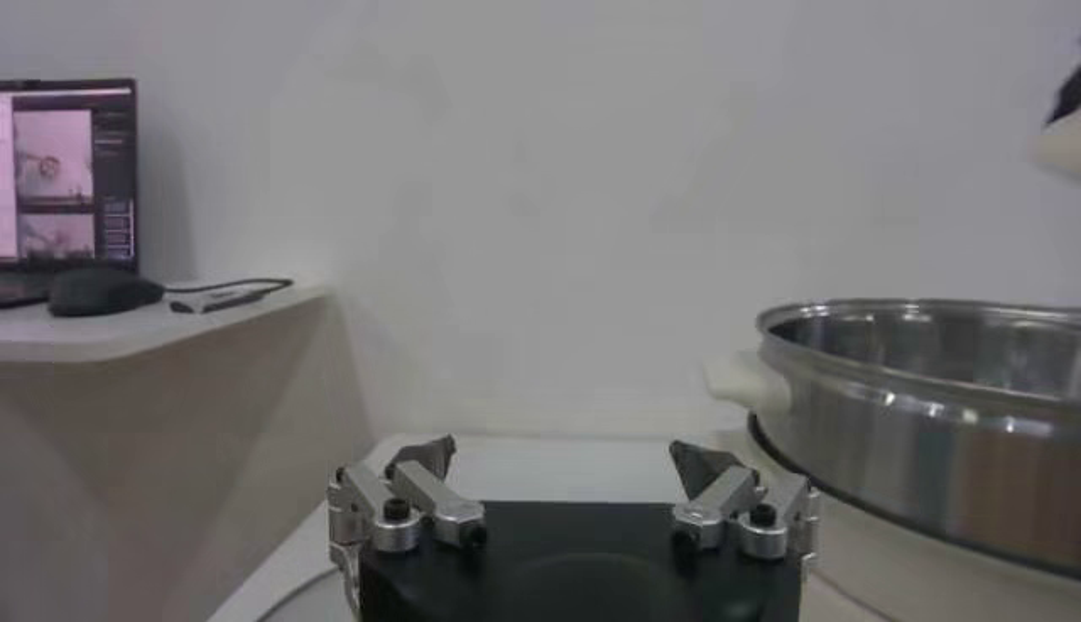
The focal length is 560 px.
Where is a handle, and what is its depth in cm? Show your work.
Position in the image: (745, 382)
Edges: (706, 381), (787, 381)
Span in pixels = 787 - 706 = 81 px
True span: about 4.6 cm
Depth = focal length * true span / span in pixels = 560 * 4.6 / 81 = 31.8 cm
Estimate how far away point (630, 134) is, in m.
0.673
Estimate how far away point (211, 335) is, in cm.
78.3
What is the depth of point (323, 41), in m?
0.701
